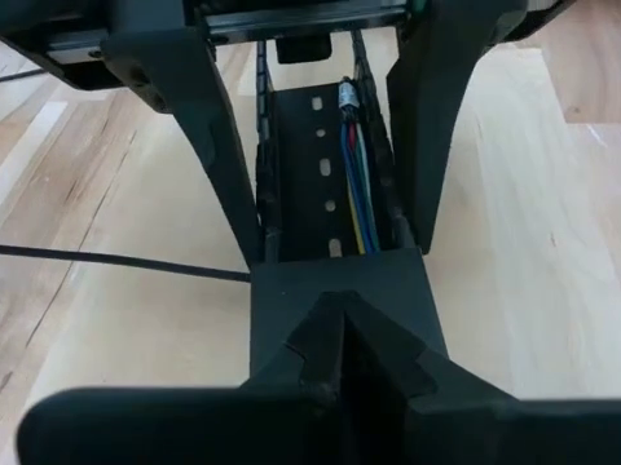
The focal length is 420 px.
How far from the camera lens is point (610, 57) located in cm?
24.9

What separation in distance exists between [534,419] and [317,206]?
0.133 meters

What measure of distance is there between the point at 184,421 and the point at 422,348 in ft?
0.158

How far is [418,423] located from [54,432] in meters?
0.042

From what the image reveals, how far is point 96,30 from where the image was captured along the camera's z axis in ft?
0.407

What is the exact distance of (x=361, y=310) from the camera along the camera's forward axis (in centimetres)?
9.2

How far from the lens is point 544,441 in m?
0.035

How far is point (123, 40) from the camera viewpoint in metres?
0.119

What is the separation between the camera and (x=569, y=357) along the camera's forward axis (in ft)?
0.530

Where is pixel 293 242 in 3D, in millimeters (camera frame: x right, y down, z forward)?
(-7, 4, 156)

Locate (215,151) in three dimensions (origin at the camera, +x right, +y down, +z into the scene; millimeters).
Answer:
(-30, -26, 133)

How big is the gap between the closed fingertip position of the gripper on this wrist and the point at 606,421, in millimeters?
76

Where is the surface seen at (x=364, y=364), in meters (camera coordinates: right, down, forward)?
(0.010, 0.025, 0.079)

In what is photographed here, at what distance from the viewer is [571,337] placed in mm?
165

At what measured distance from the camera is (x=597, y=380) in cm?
15.6

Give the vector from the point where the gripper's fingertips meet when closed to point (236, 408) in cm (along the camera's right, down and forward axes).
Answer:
(-1.4, -0.4, -7.5)

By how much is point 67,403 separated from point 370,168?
0.143 metres

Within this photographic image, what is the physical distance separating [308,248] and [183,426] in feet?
0.397

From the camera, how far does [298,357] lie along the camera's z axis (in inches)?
2.71

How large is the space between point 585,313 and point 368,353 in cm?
13.7
